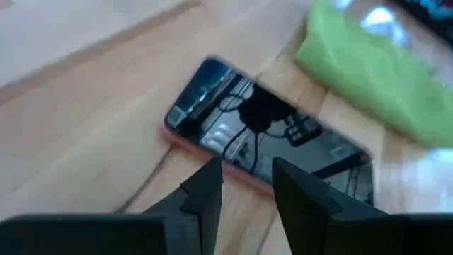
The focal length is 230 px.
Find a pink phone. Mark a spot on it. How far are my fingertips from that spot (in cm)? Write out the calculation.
Where the fingertips would meet: at (249, 169), depth ≈ 11.0 cm
Pink phone: at (231, 122), depth ≈ 14.7 cm
Ahead = object depth - fingertip depth = 14.7 - 11.0 = 3.7 cm
Right of the fingertips ≈ -0.8 cm
Down from the fingertips ≈ -2.3 cm
Total distance = √(ahead² + right² + down²) = √(3.7² + (-0.8)² + (-2.3)²) = 4.4 cm
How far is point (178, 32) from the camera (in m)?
0.178
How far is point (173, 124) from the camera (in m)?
0.130
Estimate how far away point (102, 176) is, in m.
0.111
